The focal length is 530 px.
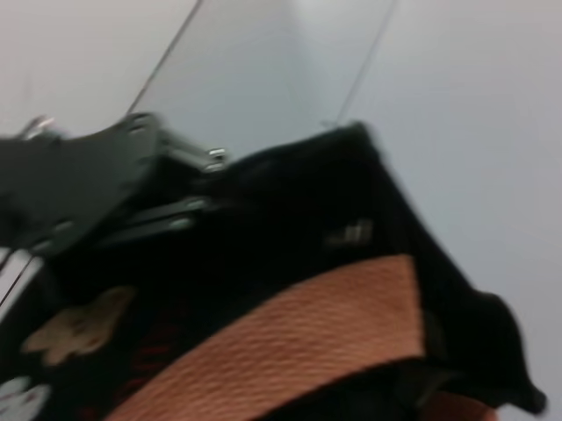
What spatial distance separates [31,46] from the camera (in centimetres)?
76.8

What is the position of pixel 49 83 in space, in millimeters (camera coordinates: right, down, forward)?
(-355, -192, 803)

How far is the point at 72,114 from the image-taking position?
84.1 centimetres

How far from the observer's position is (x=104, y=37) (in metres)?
0.85

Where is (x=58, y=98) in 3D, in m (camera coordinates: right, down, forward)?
(-0.348, -0.173, 0.818)

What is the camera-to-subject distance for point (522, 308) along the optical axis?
0.57 meters

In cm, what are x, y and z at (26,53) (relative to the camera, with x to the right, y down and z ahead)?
(-37.1, -22.7, 76.6)

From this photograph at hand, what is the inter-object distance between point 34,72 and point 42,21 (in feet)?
0.24

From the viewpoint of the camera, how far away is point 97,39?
846 millimetres

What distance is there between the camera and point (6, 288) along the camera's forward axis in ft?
2.66

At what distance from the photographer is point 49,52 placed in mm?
792

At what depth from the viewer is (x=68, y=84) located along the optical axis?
82.5cm

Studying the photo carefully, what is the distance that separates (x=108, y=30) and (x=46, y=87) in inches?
5.47

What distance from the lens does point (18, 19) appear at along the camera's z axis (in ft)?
2.45
